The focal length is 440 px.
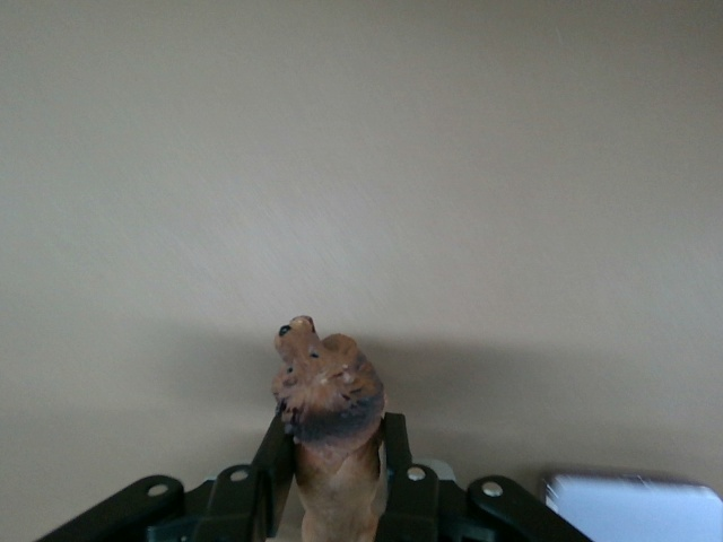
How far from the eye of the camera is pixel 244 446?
198mm

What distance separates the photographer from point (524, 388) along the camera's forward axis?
0.204 metres

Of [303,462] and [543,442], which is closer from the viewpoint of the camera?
[303,462]

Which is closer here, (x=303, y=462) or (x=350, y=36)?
(x=303, y=462)

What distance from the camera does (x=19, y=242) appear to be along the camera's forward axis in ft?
0.650

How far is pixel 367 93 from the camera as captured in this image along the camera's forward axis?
8.18 inches

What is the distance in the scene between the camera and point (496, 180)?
0.683 feet

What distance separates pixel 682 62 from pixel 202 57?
234 mm

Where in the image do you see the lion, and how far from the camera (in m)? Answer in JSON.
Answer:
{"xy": [328, 424], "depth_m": 0.129}

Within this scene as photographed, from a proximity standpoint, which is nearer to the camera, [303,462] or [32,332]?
[303,462]

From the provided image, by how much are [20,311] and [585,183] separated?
0.270m

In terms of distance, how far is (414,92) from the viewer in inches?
8.22

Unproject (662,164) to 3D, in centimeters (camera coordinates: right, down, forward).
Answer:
(14.5, -5.5, 21.2)

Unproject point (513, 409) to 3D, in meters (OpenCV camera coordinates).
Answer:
(0.069, 0.062, 0.203)

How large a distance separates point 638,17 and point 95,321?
0.979 feet

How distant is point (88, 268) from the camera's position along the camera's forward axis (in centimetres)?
19.9

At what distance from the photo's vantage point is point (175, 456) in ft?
0.644

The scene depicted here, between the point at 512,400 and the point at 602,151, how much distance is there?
0.418 ft
